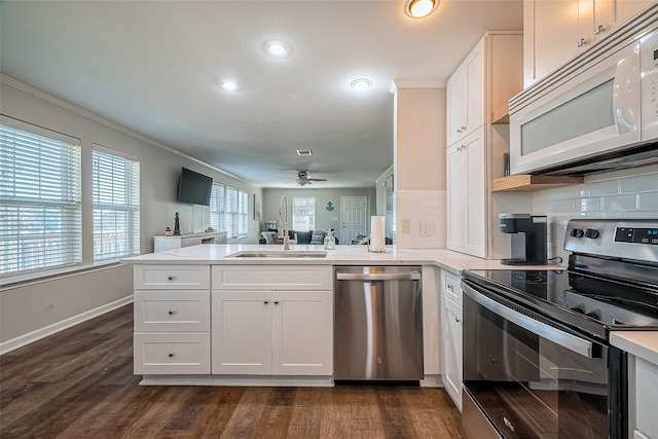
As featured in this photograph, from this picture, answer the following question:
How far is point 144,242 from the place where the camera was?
4320 millimetres

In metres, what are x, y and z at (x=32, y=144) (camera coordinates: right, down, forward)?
(-2.83, -0.72, 2.80)

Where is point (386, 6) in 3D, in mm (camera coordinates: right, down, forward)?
(328, -1222, 1683)

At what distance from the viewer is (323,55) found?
216 cm

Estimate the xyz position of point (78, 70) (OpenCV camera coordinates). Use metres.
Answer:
(-2.03, -1.21, 2.38)

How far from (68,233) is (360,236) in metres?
5.85

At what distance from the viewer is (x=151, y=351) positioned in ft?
6.43

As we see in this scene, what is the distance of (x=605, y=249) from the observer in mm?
1265

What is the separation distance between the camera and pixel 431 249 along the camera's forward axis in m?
2.53

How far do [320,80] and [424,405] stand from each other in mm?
2551

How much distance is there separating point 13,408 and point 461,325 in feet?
8.74

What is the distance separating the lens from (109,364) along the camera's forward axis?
90.3 inches

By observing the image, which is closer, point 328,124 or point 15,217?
point 15,217

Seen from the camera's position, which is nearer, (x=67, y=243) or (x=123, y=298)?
(x=67, y=243)

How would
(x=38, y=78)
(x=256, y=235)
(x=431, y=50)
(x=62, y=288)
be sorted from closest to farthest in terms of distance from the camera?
(x=431, y=50) < (x=38, y=78) < (x=62, y=288) < (x=256, y=235)

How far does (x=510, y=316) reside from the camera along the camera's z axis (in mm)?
1054

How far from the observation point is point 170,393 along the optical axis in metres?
1.91

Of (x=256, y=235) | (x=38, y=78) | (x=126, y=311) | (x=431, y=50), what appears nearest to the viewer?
(x=431, y=50)

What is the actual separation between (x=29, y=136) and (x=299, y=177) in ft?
15.0

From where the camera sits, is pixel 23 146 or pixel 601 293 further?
pixel 23 146

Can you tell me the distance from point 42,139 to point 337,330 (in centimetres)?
341

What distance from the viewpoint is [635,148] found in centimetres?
97

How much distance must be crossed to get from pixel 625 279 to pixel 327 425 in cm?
154
